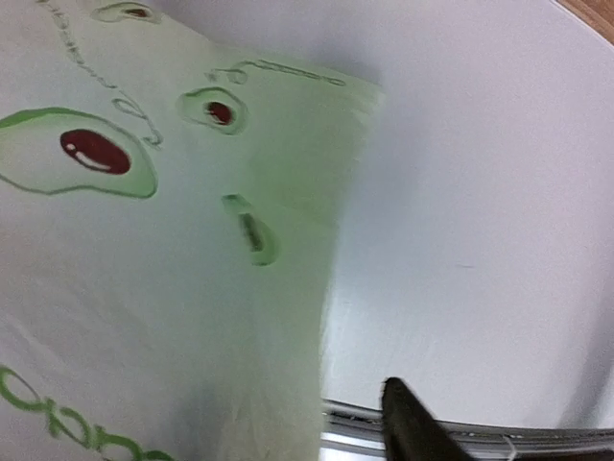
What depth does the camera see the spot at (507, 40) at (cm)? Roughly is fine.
23

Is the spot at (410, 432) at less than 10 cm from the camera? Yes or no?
Yes

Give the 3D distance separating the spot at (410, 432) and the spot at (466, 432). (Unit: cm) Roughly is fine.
29

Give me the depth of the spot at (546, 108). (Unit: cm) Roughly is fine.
23

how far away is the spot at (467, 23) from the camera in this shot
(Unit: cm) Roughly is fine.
24

